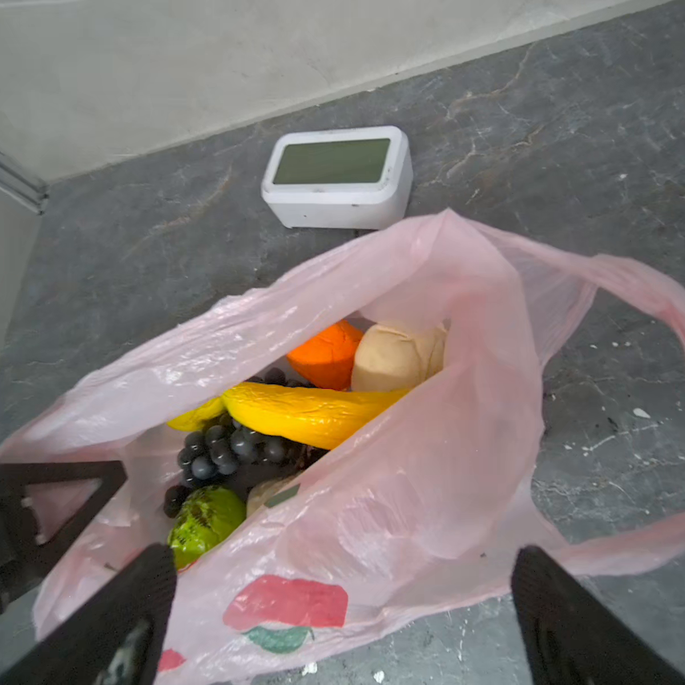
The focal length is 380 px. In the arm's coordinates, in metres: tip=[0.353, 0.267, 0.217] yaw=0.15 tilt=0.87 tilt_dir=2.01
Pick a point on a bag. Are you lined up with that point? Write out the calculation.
Bag: at (310, 569)
Going straight down, the gripper lands at: (435, 517)
Error right in the picture ≈ -0.040 m
Error up in the picture ≈ -0.013 m
Picture right, in the arm's axes = (cos(yaw), sin(yaw)) = (cos(0.15), sin(0.15)) = (0.989, 0.149)
Picture up, in the arm's axes = (-sin(yaw), cos(yaw)) = (-0.149, 0.989)
Move = error right × picture right + error up × picture up = -0.040 × (0.989, 0.149) + (-0.013) × (-0.149, 0.989) = (-0.038, -0.019) m
Goal = tip + move = (0.353, 0.267) + (-0.038, -0.019) = (0.315, 0.248) m
Length of the move = √((-0.038)² + (-0.019)²) = 0.042 m
Lined up (within 0.02 m)? 0.042 ≥ 0.02, so no
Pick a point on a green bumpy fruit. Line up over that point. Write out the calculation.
Green bumpy fruit: at (211, 515)
Going straight down, the gripper lands at: (435, 517)
Error right in the picture ≈ -0.152 m
Error up in the picture ≈ 0.004 m
Picture right, in the arm's axes = (cos(yaw), sin(yaw)) = (cos(0.15), sin(0.15)) = (0.989, 0.149)
Picture up, in the arm's axes = (-sin(yaw), cos(yaw)) = (-0.149, 0.989)
Move = error right × picture right + error up × picture up = -0.152 × (0.989, 0.149) + 0.004 × (-0.149, 0.989) = (-0.151, -0.019) m
Goal = tip + move = (0.353, 0.267) + (-0.151, -0.019) = (0.202, 0.248) m
Length of the move = √((-0.151)² + (-0.019)²) = 0.152 m
Lined up already (within 0.02 m)? 0.152 ≥ 0.02, so no
